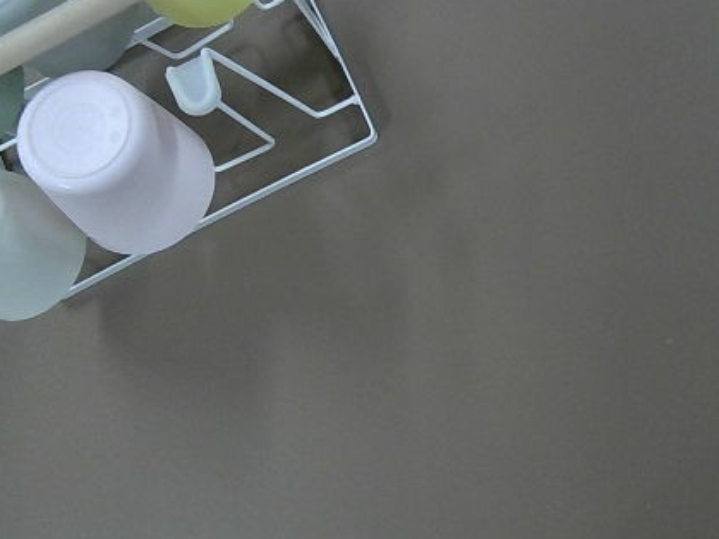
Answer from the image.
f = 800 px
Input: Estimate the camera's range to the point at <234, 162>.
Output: 19.0 inches
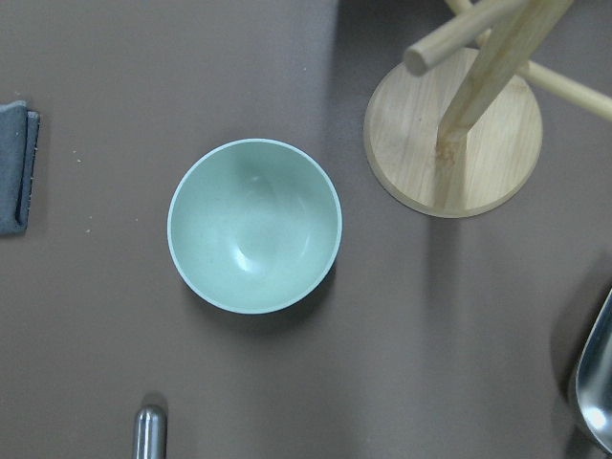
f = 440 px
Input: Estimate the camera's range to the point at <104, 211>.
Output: 16.0 inches
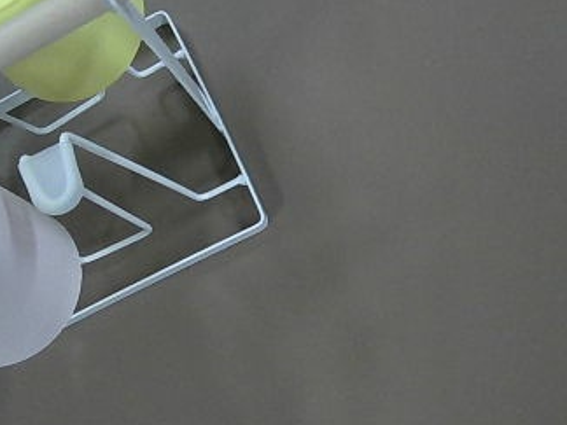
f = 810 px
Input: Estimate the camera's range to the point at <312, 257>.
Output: 16.7 inches
